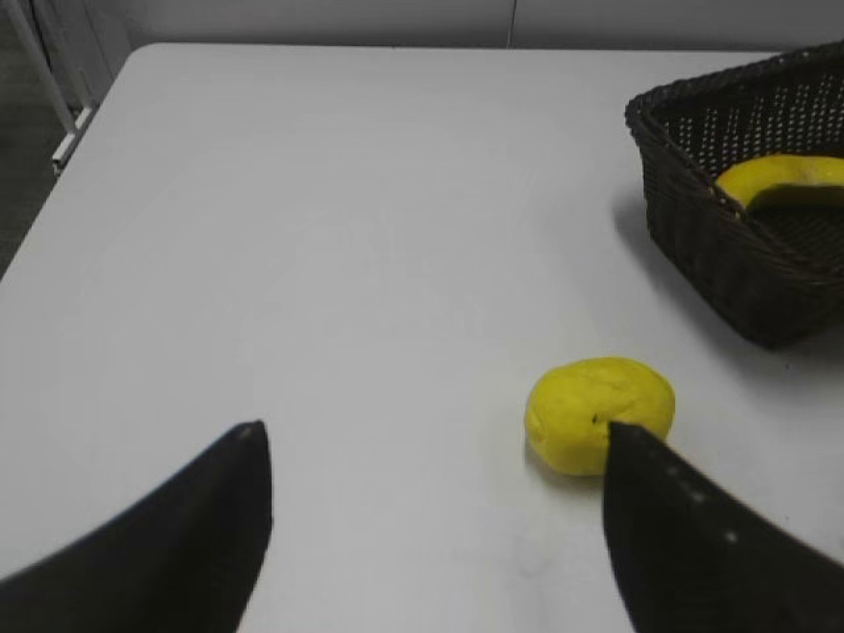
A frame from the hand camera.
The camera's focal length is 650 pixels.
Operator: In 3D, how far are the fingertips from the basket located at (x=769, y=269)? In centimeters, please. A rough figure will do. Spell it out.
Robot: thirty-one centimetres
